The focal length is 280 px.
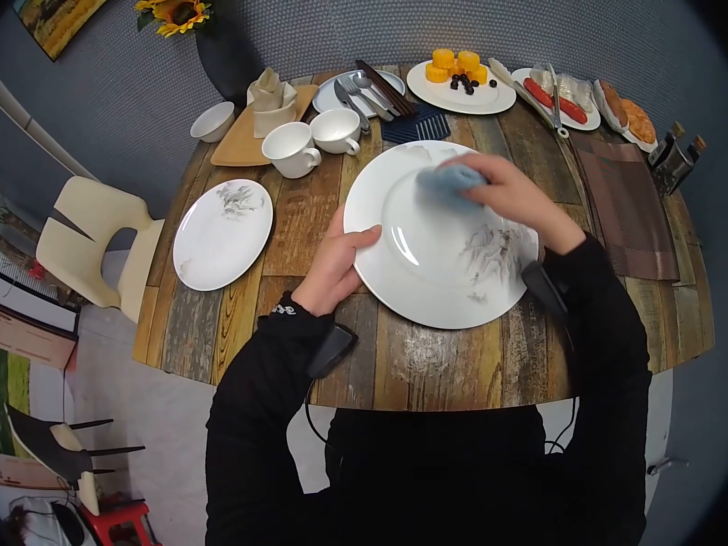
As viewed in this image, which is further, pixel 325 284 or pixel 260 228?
pixel 260 228

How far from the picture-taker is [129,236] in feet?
2.771

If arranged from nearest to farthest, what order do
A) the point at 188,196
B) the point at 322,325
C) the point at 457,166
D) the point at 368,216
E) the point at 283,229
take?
the point at 457,166 < the point at 322,325 < the point at 368,216 < the point at 283,229 < the point at 188,196

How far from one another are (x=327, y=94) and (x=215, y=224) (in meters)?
0.348

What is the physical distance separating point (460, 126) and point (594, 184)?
26.2cm

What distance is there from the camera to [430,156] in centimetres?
36.3

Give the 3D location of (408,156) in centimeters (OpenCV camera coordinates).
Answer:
(6.3, -15.9, 35.8)

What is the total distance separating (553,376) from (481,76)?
1.829 ft

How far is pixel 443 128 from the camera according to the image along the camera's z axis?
0.427 meters

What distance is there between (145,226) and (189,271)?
33.16 inches

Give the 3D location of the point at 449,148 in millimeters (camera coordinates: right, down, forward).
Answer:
(127, -182, 372)

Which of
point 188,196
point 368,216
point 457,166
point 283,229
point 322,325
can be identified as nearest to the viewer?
point 457,166

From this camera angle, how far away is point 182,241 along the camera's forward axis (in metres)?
0.405

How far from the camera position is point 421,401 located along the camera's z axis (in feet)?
0.959

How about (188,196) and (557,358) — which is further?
(188,196)

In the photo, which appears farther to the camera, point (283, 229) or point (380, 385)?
point (283, 229)

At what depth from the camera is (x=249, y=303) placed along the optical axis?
365 mm

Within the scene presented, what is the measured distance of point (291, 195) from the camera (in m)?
0.419

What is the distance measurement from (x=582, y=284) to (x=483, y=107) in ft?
1.269

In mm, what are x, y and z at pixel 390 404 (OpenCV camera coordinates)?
(31, 150, 295)

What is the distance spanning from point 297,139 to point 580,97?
0.620m

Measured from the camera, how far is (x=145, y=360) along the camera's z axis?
0.355 m

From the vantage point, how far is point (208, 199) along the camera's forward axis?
1.421 ft
